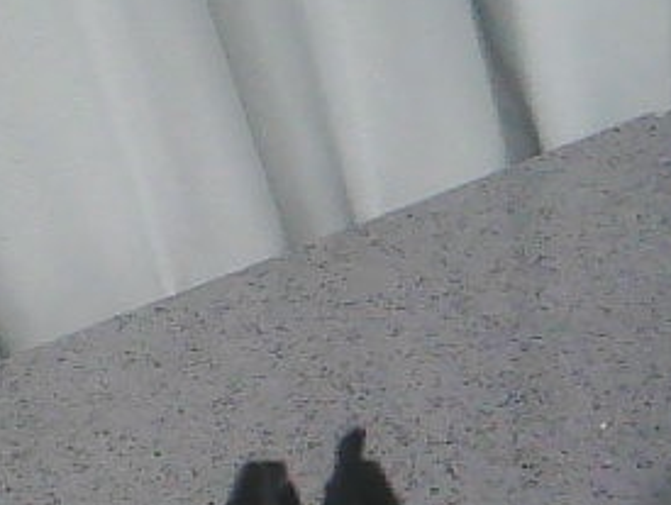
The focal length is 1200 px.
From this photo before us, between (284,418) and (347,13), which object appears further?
(347,13)

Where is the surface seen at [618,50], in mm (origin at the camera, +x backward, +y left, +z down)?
(-653, -153, -110)

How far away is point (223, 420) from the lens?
539 millimetres

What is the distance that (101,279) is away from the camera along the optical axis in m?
0.624

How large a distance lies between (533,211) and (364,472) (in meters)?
0.528

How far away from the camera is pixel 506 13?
638mm

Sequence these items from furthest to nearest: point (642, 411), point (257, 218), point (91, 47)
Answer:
1. point (257, 218)
2. point (91, 47)
3. point (642, 411)

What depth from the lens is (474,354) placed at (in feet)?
1.786

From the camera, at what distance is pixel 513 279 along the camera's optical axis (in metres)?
0.586

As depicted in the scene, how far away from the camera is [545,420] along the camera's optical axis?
503 mm

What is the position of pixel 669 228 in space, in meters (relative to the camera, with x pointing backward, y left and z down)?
(-0.595, -0.164, -0.012)

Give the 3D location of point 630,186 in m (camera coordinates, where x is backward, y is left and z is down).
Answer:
(-0.630, -0.154, -0.035)

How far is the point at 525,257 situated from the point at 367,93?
11.4cm

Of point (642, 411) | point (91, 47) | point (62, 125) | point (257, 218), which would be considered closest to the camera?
point (642, 411)

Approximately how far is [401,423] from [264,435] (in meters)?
0.060

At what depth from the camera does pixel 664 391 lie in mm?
503

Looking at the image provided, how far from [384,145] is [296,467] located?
0.197 m

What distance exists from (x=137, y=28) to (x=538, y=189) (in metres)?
0.236

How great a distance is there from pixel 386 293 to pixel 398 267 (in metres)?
0.022

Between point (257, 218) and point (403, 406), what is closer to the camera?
point (403, 406)

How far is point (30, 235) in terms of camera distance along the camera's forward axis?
0.609m

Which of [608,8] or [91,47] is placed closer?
[91,47]

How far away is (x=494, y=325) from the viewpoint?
1.835 ft
